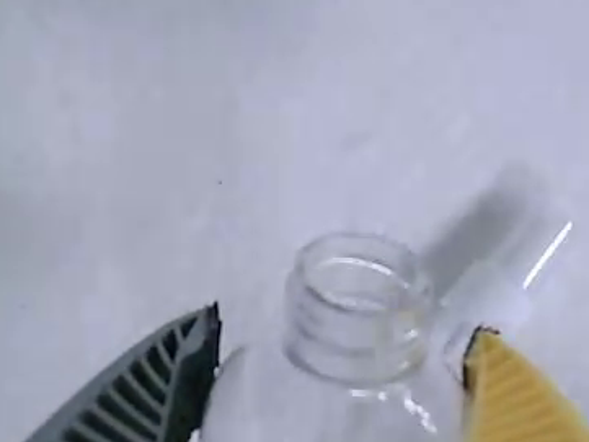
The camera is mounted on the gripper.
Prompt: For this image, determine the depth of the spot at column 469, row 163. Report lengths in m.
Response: roughly 0.223 m

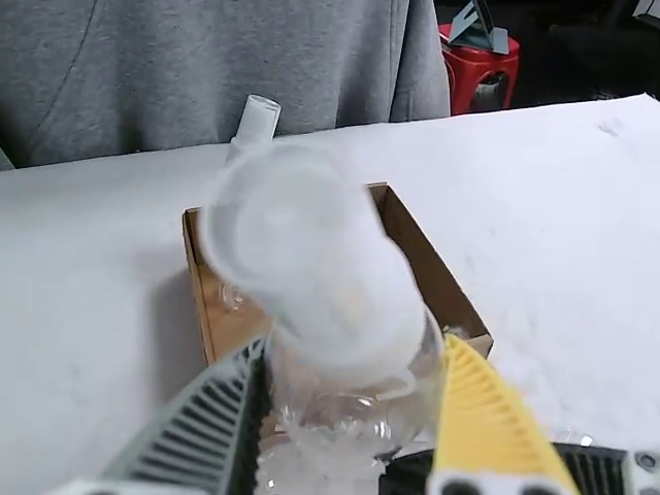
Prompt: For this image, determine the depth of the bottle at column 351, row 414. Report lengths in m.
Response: roughly 0.111 m

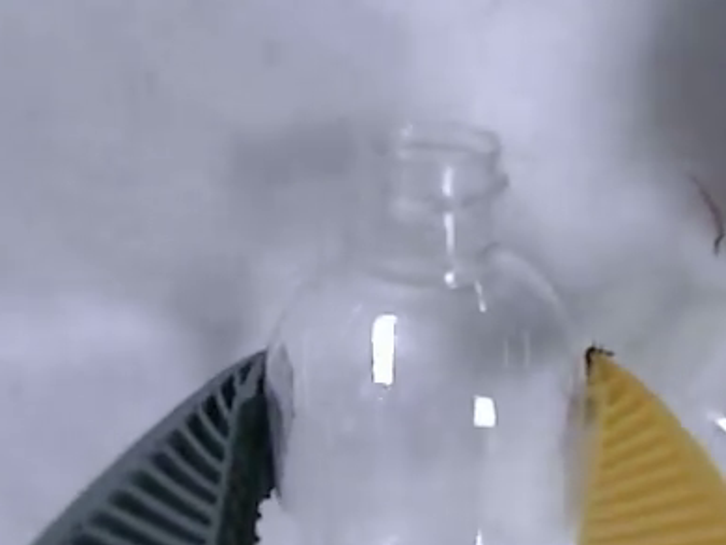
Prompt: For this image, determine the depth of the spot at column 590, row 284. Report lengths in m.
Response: roughly 0.133 m

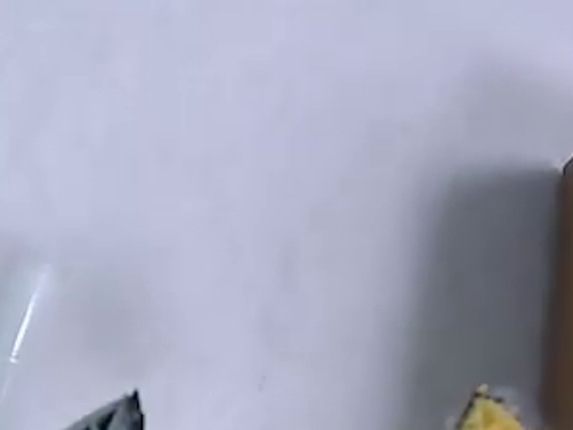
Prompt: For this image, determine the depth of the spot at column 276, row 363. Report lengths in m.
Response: roughly 0.205 m

